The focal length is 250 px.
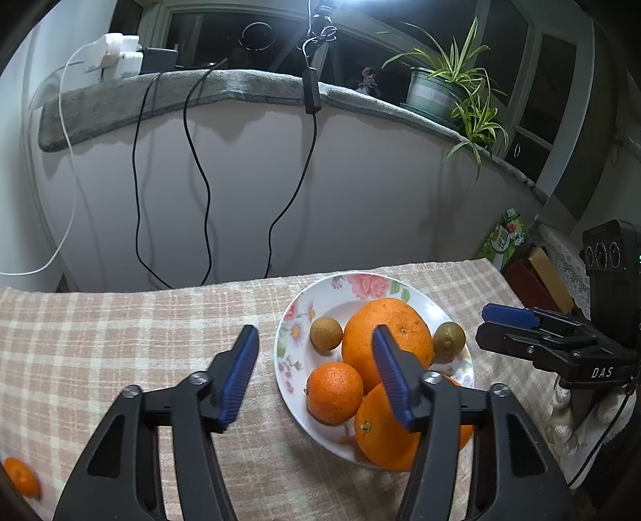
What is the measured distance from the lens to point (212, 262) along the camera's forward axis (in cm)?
43.0

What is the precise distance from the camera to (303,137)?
326 mm

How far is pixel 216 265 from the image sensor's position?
43.7cm

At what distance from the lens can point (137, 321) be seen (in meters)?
0.17

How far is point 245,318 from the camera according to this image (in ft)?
0.69

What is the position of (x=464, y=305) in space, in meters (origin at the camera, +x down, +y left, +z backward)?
(0.054, -0.208, -0.296)

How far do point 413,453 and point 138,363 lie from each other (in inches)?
7.80

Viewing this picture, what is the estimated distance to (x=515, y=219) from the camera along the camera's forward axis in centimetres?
61.4

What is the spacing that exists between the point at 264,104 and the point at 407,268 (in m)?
0.30

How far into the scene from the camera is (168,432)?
0.12 meters

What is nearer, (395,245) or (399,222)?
(399,222)

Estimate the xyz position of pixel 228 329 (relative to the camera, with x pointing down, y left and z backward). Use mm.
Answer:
(54, 75, -197)

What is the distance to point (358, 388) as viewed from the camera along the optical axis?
0.13 meters

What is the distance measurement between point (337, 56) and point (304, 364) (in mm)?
1146

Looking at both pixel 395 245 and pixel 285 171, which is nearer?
pixel 285 171

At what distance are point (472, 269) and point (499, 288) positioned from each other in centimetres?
6.7

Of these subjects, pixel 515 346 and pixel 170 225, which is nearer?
pixel 515 346

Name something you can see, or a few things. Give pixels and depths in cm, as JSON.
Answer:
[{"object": "grey-covered ledge", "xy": [224, 86], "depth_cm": 22.6}, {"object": "checked cloth", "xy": [120, 340], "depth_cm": 15.4}, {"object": "small mandarin", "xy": [335, 393], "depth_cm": 12.3}, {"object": "floral white plate", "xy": [360, 282], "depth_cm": 23.5}, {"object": "potted plant", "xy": [452, 87], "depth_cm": 34.6}]
